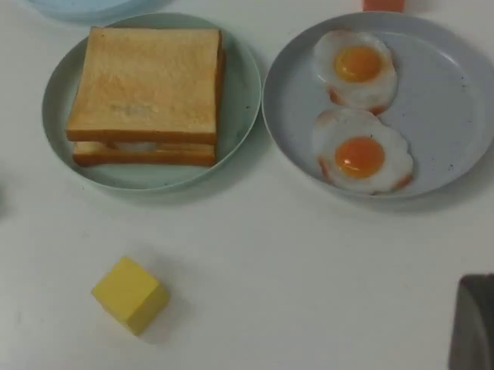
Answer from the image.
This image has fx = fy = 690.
The egg at (360,150) is approximately 0.077 m in width.
The yellow block at (131,294) is approximately 0.045 m in width.
Looking at the yellow block at (131,294) and the egg at (360,150), the one further back is the egg.
